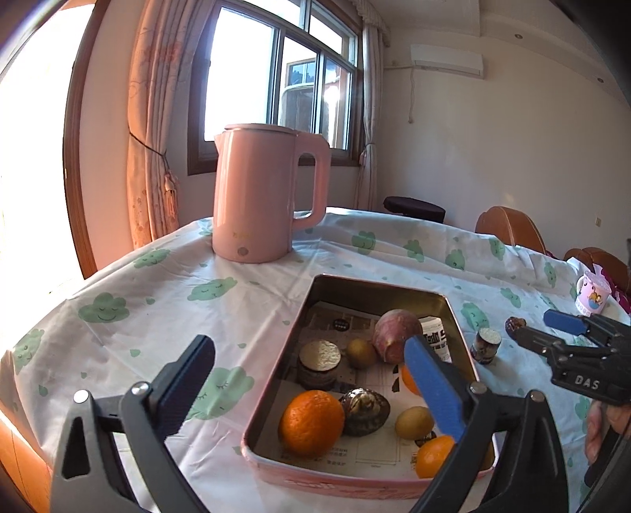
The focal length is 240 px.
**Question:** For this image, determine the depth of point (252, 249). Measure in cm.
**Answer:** Approximately 36.5cm.

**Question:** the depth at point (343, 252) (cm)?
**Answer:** 40.9cm from the camera.

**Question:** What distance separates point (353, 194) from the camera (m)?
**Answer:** Maybe 2.306m.

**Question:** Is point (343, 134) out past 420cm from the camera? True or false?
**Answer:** False.

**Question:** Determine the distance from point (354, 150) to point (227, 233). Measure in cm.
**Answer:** They're about 218.2cm apart.

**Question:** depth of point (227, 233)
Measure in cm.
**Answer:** It's about 35.8cm away.

